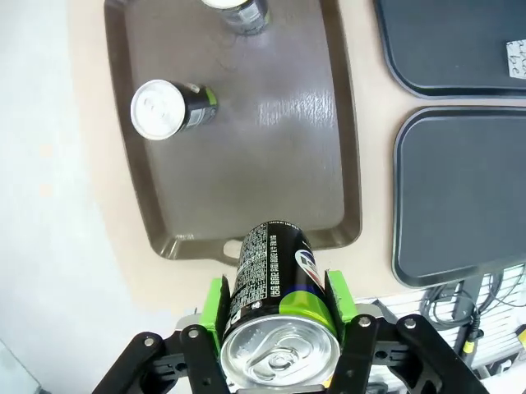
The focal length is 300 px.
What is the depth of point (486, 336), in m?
0.672
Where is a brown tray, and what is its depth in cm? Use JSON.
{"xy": [274, 156], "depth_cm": 36.0}
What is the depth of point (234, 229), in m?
0.401
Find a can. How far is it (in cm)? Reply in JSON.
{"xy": [280, 344], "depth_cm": 10.4}
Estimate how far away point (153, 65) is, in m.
0.322
